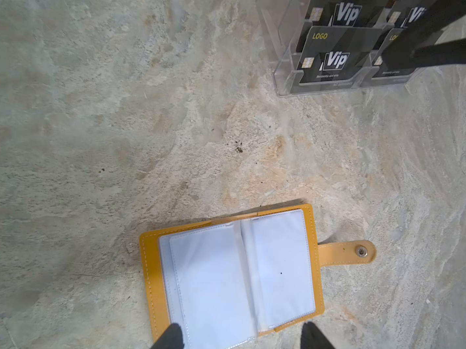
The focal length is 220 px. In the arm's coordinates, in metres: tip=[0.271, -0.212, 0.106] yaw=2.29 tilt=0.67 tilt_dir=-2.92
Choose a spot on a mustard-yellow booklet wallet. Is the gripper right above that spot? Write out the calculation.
Mustard-yellow booklet wallet: at (233, 280)
Where the gripper would land: (206, 285)
Error right in the image ≈ 0.023 m
Error up in the image ≈ 0.002 m
Image right, in the arm's axes = (cos(yaw), sin(yaw)) = (cos(2.29), sin(2.29)) = (-0.659, 0.752)
Image up, in the arm's axes = (-sin(yaw), cos(yaw)) = (-0.752, -0.659)
Move = error right × image right + error up × image up = 0.023 × (-0.659, 0.752) + 0.002 × (-0.752, -0.659) = (-0.017, 0.016) m
Goal = tip + move = (0.271, -0.212) + (-0.017, 0.016) = (0.254, -0.196) m
Length of the move = √((-0.017)² + 0.016²) = 0.023 m
Lined up (within 0.02 m)? 0.023 ≥ 0.02, so no
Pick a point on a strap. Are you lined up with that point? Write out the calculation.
Strap: at (353, 252)
Where the gripper would land: (206, 285)
Error right in the image ≈ 0.140 m
Error up in the image ≈ 0.020 m
Image right, in the arm's axes = (cos(yaw), sin(yaw)) = (cos(2.29), sin(2.29)) = (-0.659, 0.752)
Image up, in the arm's axes = (-sin(yaw), cos(yaw)) = (-0.752, -0.659)
Move = error right × image right + error up × image up = 0.140 × (-0.659, 0.752) + 0.020 × (-0.752, -0.659) = (-0.107, 0.092) m
Goal = tip + move = (0.271, -0.212) + (-0.107, 0.092) = (0.164, -0.120) m
Length of the move = √((-0.107)² + 0.092²) = 0.141 m
Lined up (within 0.02 m)? 0.141 ≥ 0.02, so no
